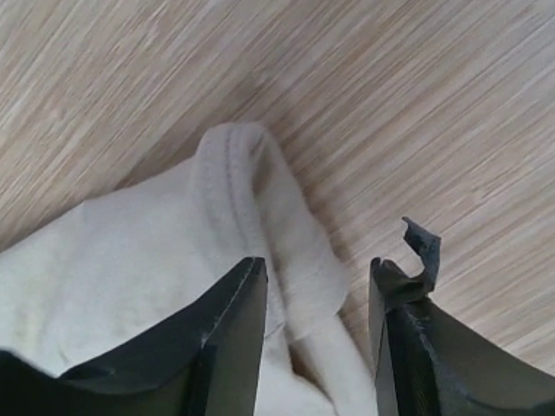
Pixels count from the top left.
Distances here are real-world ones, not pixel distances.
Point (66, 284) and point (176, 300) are 2in apart.
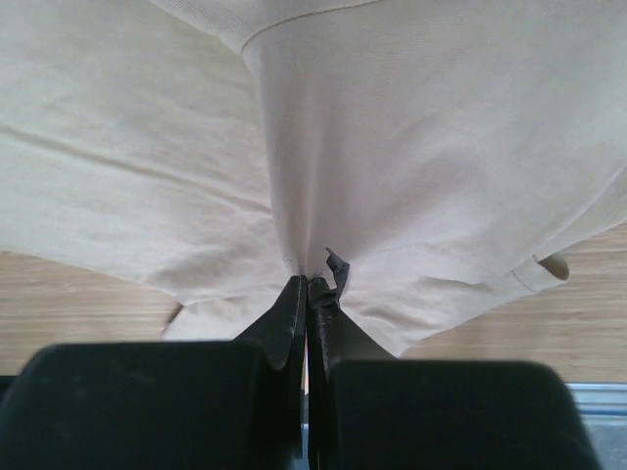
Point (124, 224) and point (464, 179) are 9in apart.
